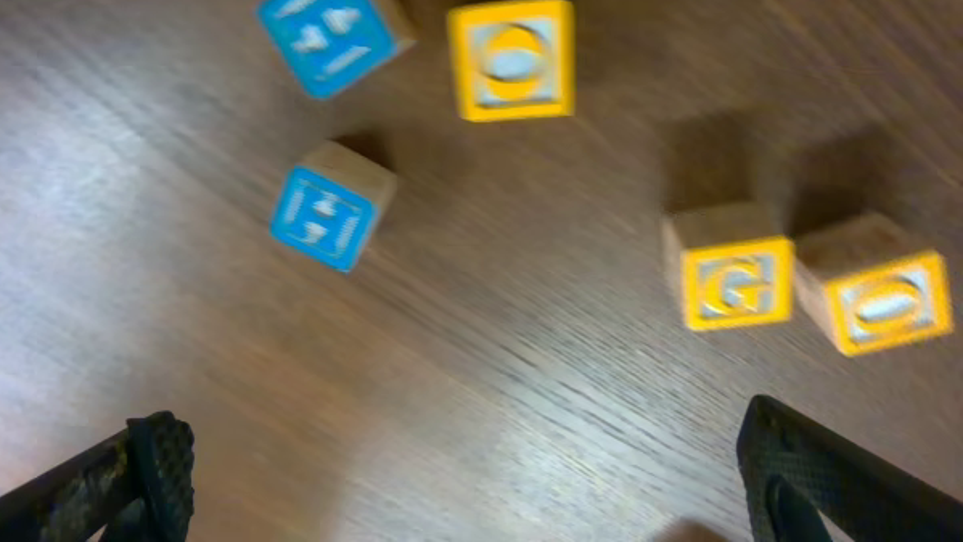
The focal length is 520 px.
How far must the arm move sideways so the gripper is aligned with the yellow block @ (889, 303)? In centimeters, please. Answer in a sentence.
Measured left/right from the fingertips, the yellow block @ (889, 303) sits 13.6 cm right.

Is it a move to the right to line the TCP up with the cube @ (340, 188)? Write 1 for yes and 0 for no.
0

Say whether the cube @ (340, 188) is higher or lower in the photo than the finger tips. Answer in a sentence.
In the photo, the cube @ (340, 188) appears higher than the finger tips.

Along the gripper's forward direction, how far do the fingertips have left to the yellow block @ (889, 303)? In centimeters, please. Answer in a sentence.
The approach depth from the fingertips to the yellow block @ (889, 303) is about 6.5 cm.

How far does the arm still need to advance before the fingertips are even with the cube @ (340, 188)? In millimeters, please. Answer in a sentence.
The axial distance from the jaws to the cube @ (340, 188) is 89 mm.

